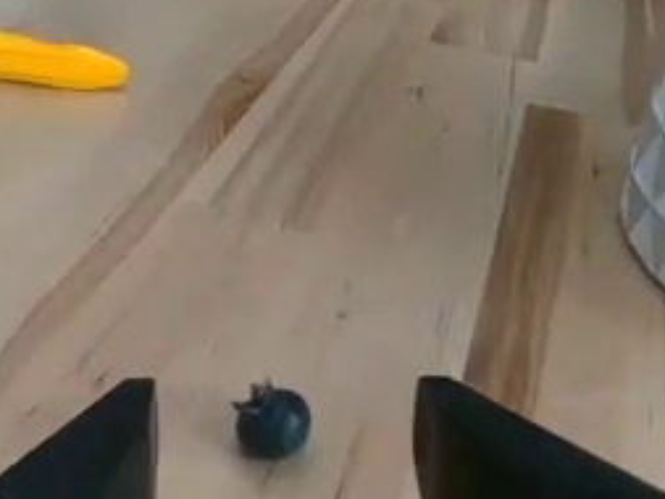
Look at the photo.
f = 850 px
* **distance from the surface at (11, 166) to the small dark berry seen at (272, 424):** 5.0 inches
